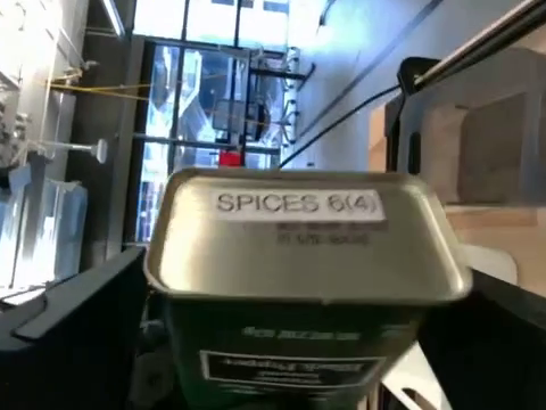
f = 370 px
(1) Can you tell if point [421, 33] is more than 3ft away from the camera? Answer yes or no.
Solution: yes
(2) What's the distance from my viewpoint to point [63, 25]?
Solution: 12.6ft
(3) What's the camera depth reading for point [195, 156]?
Solution: 15.3ft
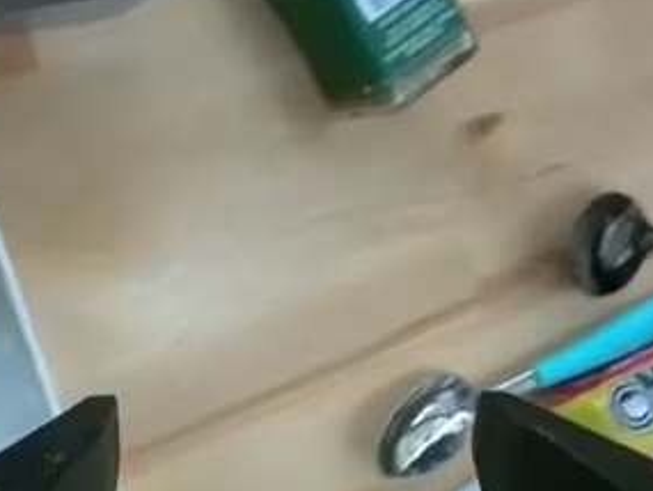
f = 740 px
(4) Can you tell if point [548, 476] is more than 0.51ft away from the camera? Answer yes or no.
Solution: no
(5) What's the distance from my viewpoint to point [608, 191]?
Solution: 1.1ft
(6) What's the camera depth reading for point [498, 122]?
Solution: 1.1ft
